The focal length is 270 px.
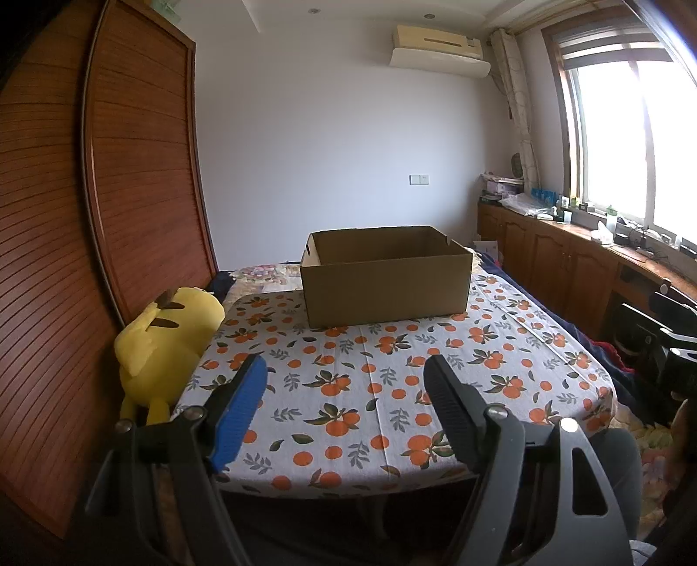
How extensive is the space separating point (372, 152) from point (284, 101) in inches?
33.28

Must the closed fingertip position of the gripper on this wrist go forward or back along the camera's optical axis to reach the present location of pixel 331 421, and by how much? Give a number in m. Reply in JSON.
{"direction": "forward", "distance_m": 0.163}

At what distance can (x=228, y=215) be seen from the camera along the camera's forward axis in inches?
82.05

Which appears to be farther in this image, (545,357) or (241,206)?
(241,206)

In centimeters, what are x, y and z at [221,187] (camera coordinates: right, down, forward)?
(-105.6, -86.1, 197.6)

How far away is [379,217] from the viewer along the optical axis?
219.8 cm

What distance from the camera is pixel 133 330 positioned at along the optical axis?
506mm

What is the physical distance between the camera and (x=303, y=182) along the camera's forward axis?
2.031m

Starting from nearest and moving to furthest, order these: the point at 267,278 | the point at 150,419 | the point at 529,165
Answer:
the point at 150,419 < the point at 267,278 < the point at 529,165

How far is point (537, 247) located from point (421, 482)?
1.817 m

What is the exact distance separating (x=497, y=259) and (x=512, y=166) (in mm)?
972

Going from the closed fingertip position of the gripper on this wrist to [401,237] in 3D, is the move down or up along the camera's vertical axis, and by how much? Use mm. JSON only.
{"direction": "up", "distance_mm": 164}

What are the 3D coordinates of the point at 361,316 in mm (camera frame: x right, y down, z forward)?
(26, 49, 475)

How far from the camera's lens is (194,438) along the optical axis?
0.200 feet

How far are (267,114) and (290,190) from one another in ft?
2.274

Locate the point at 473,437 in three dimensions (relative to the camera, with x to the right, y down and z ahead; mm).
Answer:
(38, 45, 65)

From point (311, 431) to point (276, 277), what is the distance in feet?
3.734

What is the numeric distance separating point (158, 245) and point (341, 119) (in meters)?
1.711

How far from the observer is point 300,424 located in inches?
11.43

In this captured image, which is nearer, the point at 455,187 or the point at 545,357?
the point at 545,357

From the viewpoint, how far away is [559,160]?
1372 mm

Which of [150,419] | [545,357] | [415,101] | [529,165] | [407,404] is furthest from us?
[415,101]

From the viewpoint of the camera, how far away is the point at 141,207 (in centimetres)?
67.4

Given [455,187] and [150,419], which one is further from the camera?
[455,187]

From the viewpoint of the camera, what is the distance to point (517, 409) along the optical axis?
0.266 m

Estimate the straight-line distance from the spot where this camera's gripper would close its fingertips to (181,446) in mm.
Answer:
89

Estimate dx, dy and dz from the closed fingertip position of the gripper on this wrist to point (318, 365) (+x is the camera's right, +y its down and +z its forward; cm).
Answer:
(-4.2, 8.0, 25.9)
